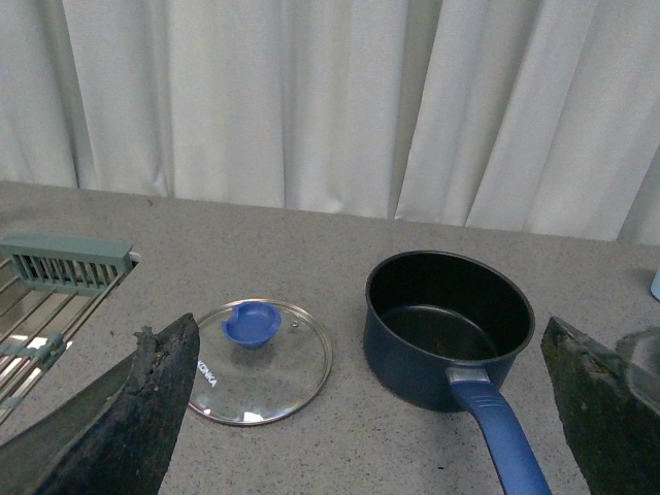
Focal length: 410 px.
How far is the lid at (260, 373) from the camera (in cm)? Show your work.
Actual size ≈ 12.3 cm
Endpoints: (255, 424), (269, 300)
Apparent size = √((269 - 255)² + (424 - 300)²) = 125 px
Depth = focal length · actual size / apparent size = 410 · 12.3 / 125 = 40.3 cm
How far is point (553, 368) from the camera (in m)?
0.10
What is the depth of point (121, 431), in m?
0.07
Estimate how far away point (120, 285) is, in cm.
54.1
